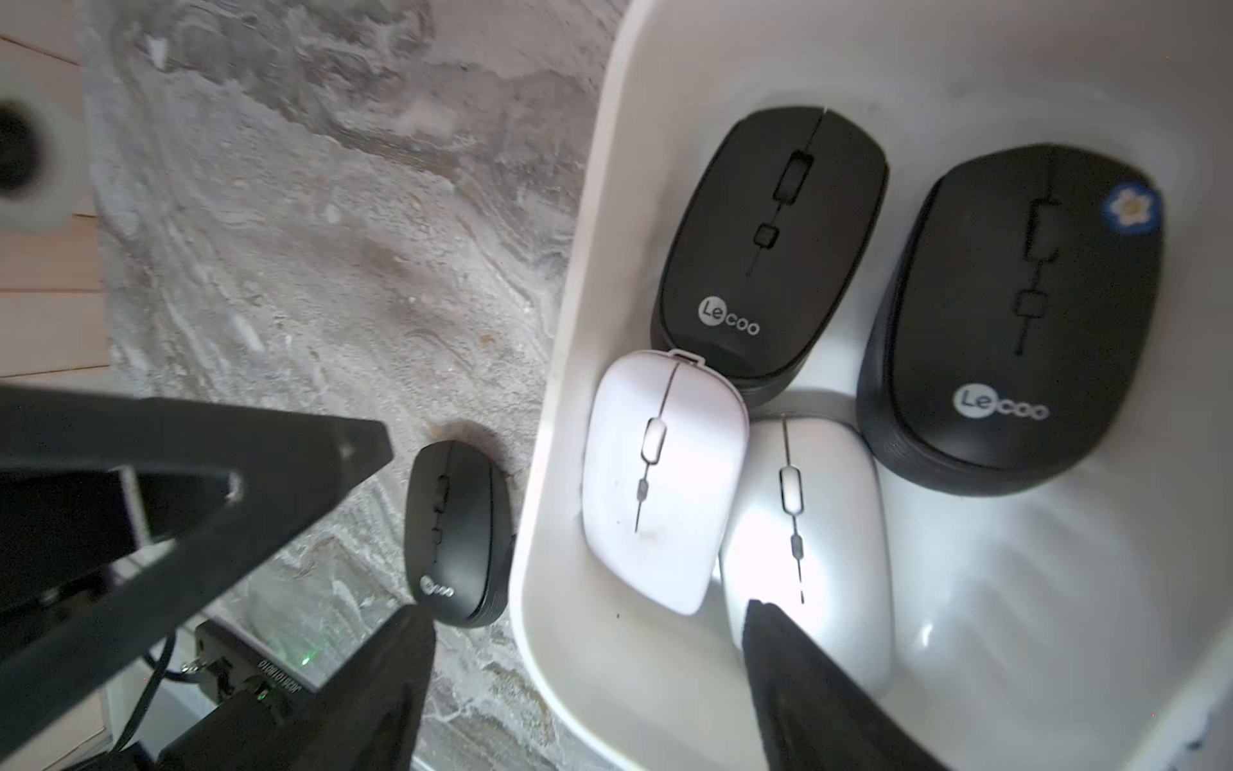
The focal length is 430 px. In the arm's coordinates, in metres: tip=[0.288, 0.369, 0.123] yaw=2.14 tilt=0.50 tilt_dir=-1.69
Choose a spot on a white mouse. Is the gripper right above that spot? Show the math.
White mouse: pixel (660, 480)
Spot straight below the gripper: (665, 505)
Offset right in the image ≈ -0.002 m
Offset up in the image ≈ 0.010 m
Image right, in the arm's axes = (cos(yaw), sin(yaw)) = (cos(2.14), sin(2.14)) = (-0.539, 0.842)
Image up, in the arm's axes = (-sin(yaw), cos(yaw)) = (-0.842, -0.539)
Move = offset right × image right + offset up × image up = -0.002 × (-0.539, 0.842) + 0.010 × (-0.842, -0.539) = (-0.007, -0.007) m
New position = tip + move = (0.288, 0.369) + (-0.007, -0.007) = (0.281, 0.362) m
Length of the move = √((-0.007)² + (-0.007)²) = 0.010 m
Lined up (within 0.02 m)? 0.010 < 0.02, so yes
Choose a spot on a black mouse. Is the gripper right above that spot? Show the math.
Black mouse: pixel (456, 533)
Spot straight below the gripper: (665, 505)
Offset right in the image ≈ -0.107 m
Offset up in the image ≈ -0.038 m
Image right, in the arm's axes = (cos(yaw), sin(yaw)) = (cos(2.14), sin(2.14)) = (-0.539, 0.842)
Image up, in the arm's axes = (-sin(yaw), cos(yaw)) = (-0.842, -0.539)
Move = offset right × image right + offset up × image up = -0.107 × (-0.539, 0.842) + (-0.038) × (-0.842, -0.539) = (0.090, -0.070) m
New position = tip + move = (0.288, 0.369) + (0.090, -0.070) = (0.378, 0.299) m
Length of the move = √(0.090² + (-0.070)²) = 0.114 m
Lined up (within 0.02 m)? 0.114 ≥ 0.02, so no
